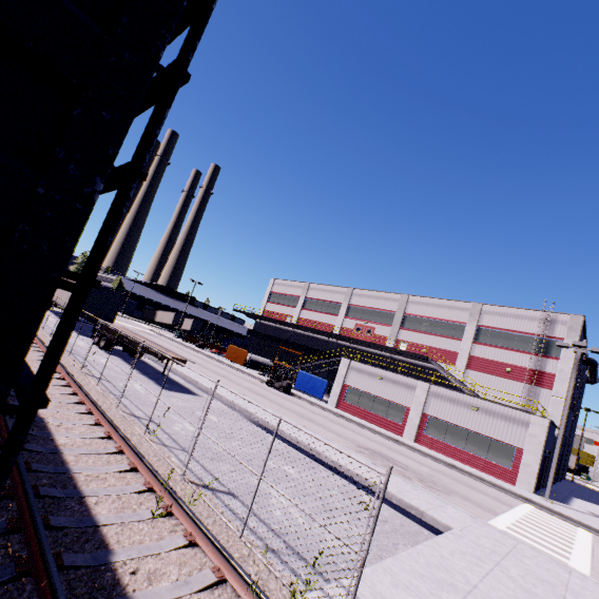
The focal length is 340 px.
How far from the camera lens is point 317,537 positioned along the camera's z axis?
7279mm

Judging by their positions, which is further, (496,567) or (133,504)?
(496,567)

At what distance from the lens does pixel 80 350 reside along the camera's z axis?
17.8 m

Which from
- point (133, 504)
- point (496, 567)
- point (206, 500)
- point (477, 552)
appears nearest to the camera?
point (133, 504)

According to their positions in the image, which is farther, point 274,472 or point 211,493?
point 274,472

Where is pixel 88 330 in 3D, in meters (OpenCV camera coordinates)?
(-18.42, 2.81, 28.47)

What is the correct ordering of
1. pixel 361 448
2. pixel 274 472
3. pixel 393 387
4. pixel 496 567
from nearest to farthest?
pixel 496 567 → pixel 274 472 → pixel 361 448 → pixel 393 387

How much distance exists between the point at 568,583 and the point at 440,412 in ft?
63.2

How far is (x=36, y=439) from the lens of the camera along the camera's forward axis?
6.19m

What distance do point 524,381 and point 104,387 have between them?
110ft

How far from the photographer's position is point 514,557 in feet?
29.8

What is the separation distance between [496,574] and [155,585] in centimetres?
769

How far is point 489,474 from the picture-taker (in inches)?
942

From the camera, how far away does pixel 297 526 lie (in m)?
7.27

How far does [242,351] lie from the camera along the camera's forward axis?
43605 millimetres

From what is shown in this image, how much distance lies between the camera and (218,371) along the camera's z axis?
100 feet

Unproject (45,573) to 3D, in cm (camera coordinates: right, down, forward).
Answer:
(-261, 283, 327)

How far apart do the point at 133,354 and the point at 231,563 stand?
20.3 m

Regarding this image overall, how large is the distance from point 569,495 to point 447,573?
104 ft

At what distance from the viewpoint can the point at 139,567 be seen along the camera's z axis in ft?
13.3

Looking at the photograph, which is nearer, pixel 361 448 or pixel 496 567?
pixel 496 567

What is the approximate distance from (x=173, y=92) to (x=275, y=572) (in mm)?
6043

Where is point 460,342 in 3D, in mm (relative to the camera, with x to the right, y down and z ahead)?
(16748, 4631, 35965)
